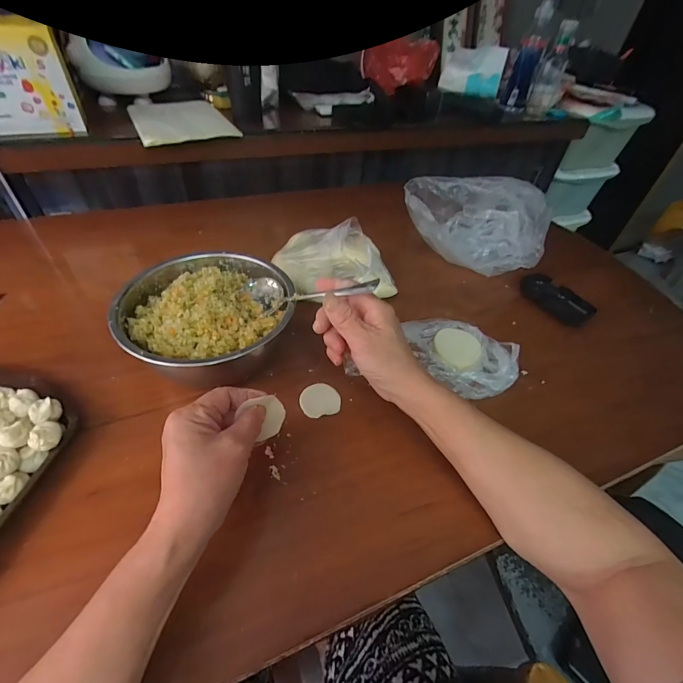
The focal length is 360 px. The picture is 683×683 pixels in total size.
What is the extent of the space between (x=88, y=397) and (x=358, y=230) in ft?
1.28

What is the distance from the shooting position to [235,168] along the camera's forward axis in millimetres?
809

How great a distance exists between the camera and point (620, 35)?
1379 millimetres

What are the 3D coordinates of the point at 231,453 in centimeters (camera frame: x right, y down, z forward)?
(-8.1, 8.1, 26.0)

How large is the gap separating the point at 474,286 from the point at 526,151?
0.85m

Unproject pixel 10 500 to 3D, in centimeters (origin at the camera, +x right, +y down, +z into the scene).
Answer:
(-27.5, 13.2, 29.7)

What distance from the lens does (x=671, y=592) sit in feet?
0.79

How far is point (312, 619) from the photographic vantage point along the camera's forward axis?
270 millimetres

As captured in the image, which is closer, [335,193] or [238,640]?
[238,640]

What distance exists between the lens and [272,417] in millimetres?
331

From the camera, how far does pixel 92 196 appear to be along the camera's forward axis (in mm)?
740

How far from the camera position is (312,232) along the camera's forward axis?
1.848 feet

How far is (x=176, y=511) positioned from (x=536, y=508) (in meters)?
0.27

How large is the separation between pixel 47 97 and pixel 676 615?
1.03 metres

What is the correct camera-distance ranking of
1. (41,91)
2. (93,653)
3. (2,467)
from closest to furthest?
1. (93,653)
2. (2,467)
3. (41,91)

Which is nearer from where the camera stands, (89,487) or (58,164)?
(89,487)

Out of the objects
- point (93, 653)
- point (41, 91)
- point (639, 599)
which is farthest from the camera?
point (41, 91)

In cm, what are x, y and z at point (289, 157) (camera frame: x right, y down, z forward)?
(-12.5, -44.2, 85.7)

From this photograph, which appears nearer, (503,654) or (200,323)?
(200,323)

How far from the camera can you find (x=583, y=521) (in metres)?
0.27

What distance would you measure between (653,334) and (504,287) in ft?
0.72

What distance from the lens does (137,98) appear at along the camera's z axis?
2.743ft

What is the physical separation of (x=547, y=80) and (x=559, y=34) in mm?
101
